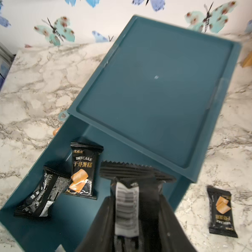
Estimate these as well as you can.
Query: I need to know which is nearer the camera, pixel (179,166) or pixel (94,82). Tell me briefly.
Result: Should be pixel (179,166).
Query: What distance separates the black packet @ (126,209) from the camera? Tell me briefly.
Result: Estimated at 7.8 centimetres.
Query: Can you tell me which is farther away, pixel (231,235) or pixel (242,20)? Tell me briefly.
Result: Pixel (242,20) sits farther back.
Query: Is pixel (24,77) in front of pixel (223,145), as seen from the camera? (Y/N)
Result: N
Query: Tell me if pixel (184,201) is nearer to the camera than 20 centimetres. (Y/N)
Result: N
Query: Between the black packet @ (126,209) and pixel (231,235), how far is it? Tell me briefly.
Result: My estimate is 35.2 centimetres.
